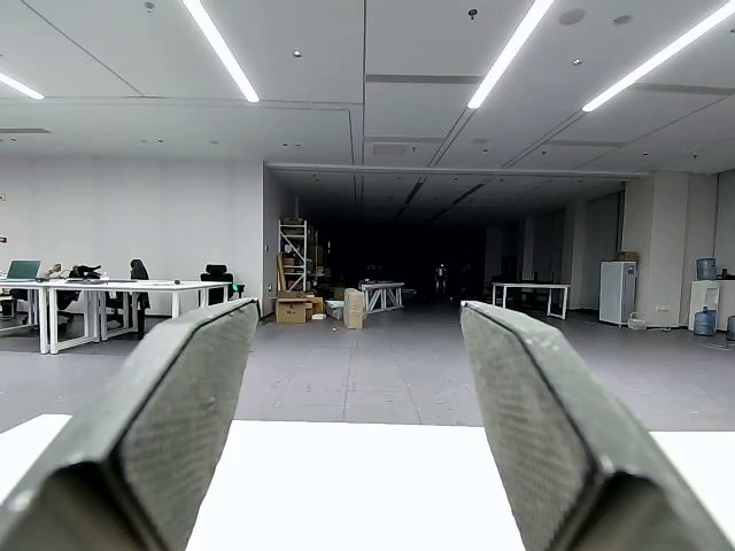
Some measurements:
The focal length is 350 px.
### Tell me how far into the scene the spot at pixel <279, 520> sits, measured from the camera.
Looks like 29.9 cm.

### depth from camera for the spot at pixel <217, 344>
It's about 7.7 cm away.

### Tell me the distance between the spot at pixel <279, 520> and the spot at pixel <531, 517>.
Best guess: 30.1 cm.

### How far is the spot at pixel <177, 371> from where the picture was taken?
6.2 cm from the camera.

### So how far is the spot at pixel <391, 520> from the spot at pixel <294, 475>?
About 11.3 cm apart.

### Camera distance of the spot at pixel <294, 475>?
36.2 cm.

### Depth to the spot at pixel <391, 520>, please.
Roughly 30.3 cm from the viewpoint.

